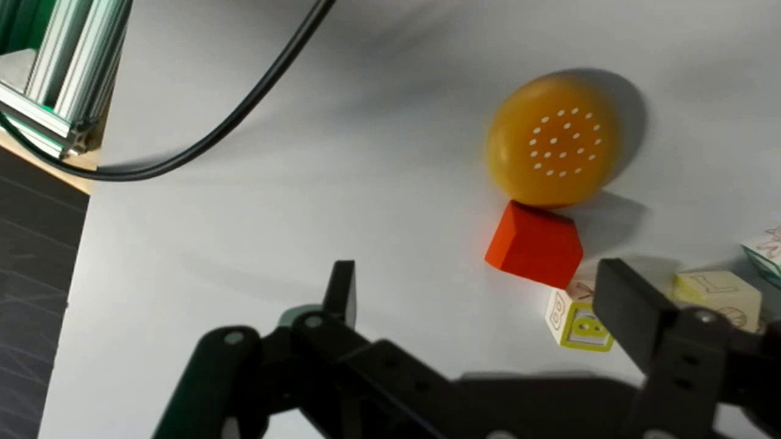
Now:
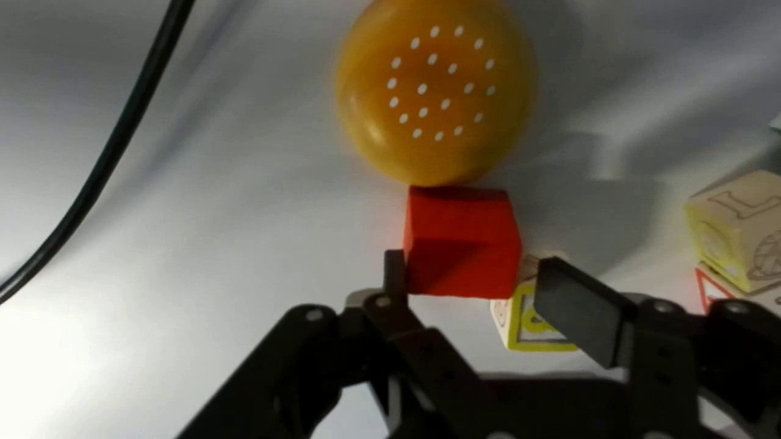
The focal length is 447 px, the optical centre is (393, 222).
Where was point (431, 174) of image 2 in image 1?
[533, 196]
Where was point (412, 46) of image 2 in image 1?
[558, 114]
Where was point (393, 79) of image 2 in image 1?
[538, 128]
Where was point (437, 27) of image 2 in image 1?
[577, 108]
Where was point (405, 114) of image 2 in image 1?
[536, 152]
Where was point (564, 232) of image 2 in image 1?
[592, 267]
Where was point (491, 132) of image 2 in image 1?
[581, 182]
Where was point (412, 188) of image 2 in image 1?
[512, 201]
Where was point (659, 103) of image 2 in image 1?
[681, 204]
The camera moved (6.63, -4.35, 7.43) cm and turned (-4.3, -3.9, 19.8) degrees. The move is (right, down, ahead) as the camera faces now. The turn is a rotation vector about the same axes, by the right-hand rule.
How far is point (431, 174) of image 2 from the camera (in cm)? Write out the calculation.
Match in image 1: (533, 196)
Lens distortion: small
Corrected for the turn = (533, 196) rotated by (4.3, 3.9, -19.8) degrees = (545, 109)
Parallax in x = 545 - 431 = 114 px
Pixels from centre = 545 - 393 = 152 px
Depth = (focal length · move right - pixels from centre · move ahead) / parallax = (447 · 6.63 - 152 · 7.43) / 114 = (2963.61 - 1129.36) / 114 = 1834.25 / 114 = 16.1 cm
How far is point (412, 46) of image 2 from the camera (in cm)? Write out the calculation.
Match in image 1: (558, 114)
Lens distortion: small
Corrected for the turn = (558, 114) rotated by (4.3, 3.9, -19.8) degrees = (542, 17)
Parallax in x = 542 - 412 = 130 px
Pixels from centre = 542 - 393 = 149 px
Depth = (focal length · move right - pixels from centre · move ahead) / parallax = (447 · 6.63 - 149 · 7.43) / 130 = (2963.61 - 1107.07) / 130 = 1856.54 / 130 = 14.3 cm
